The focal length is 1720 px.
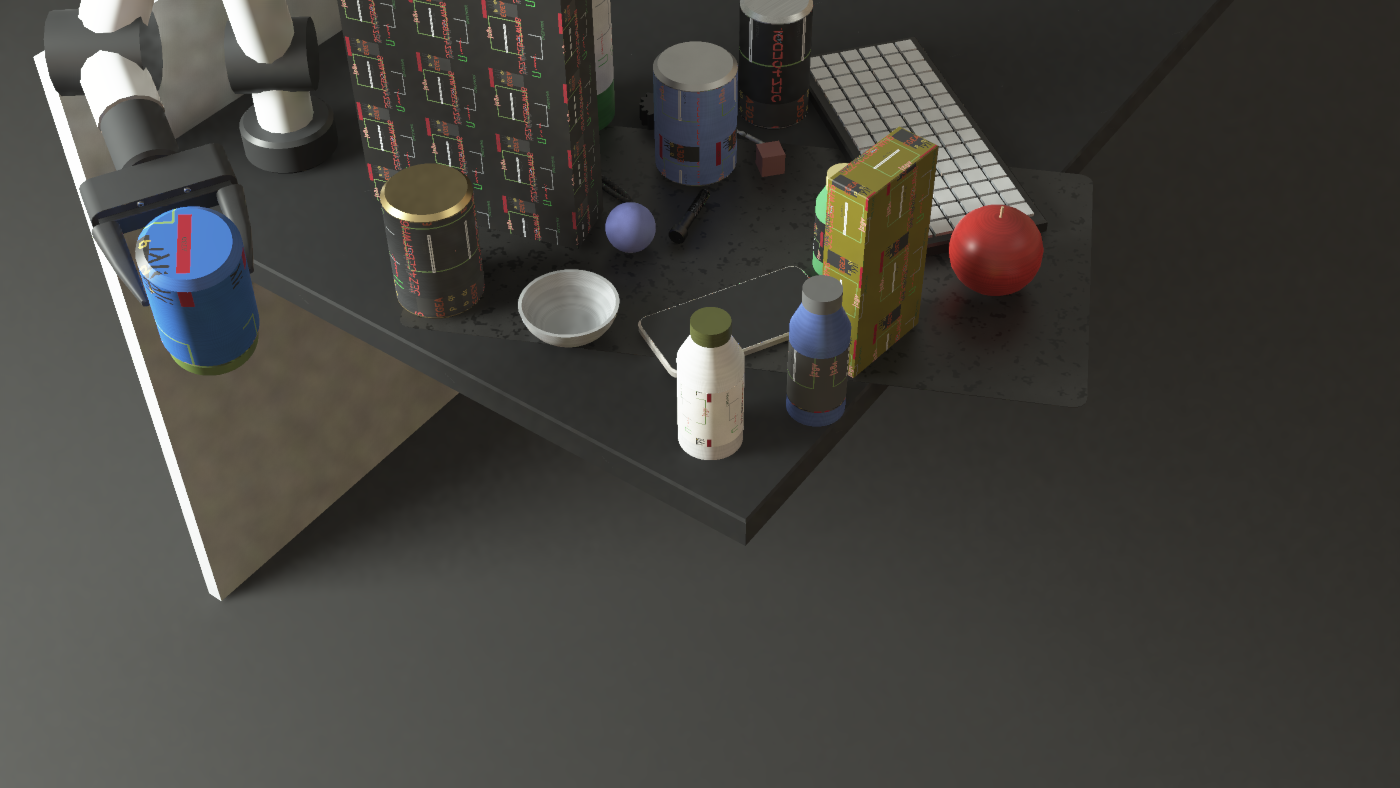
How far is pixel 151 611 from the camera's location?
6.490 feet

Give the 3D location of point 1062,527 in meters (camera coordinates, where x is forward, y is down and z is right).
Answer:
(2.063, 0.160, 0.434)

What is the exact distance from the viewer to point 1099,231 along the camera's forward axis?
2.453m

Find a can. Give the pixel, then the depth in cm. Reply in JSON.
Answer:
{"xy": [433, 240], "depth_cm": 136.5}

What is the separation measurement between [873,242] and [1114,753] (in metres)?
0.806

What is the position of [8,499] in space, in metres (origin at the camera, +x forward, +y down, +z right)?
(2.100, 0.129, -0.843)

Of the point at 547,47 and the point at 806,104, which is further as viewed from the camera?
the point at 806,104

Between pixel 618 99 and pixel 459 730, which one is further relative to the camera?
pixel 459 730

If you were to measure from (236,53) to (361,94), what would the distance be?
0.127 metres

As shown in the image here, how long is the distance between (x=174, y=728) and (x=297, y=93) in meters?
0.742

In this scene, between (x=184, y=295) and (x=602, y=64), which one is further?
(x=602, y=64)

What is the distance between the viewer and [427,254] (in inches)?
54.10

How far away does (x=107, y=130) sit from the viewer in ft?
4.144

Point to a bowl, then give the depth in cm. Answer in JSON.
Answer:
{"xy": [568, 307], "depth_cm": 143.1}

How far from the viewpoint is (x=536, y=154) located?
143.0cm

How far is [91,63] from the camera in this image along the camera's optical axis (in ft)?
4.208

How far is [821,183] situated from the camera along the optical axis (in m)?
1.554

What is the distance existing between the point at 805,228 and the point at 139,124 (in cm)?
56.4

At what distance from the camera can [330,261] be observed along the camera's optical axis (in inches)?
58.31
